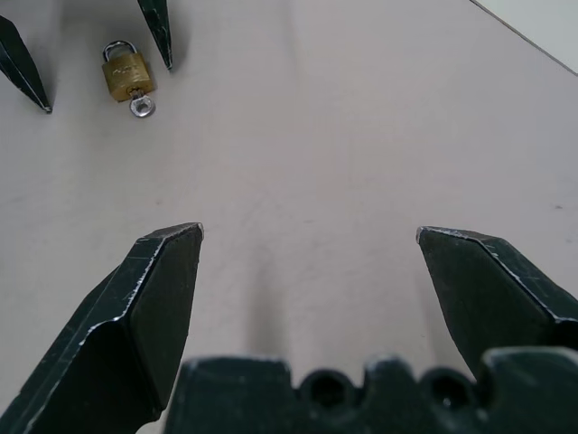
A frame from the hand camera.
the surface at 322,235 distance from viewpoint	161 millimetres.
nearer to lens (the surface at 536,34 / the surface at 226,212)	The surface at 226,212.
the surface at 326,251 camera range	157 millimetres.
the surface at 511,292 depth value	65 millimetres.
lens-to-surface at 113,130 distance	189 millimetres.
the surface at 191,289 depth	93 millimetres.
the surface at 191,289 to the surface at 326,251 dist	77 millimetres.
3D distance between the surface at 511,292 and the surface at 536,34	227 millimetres.
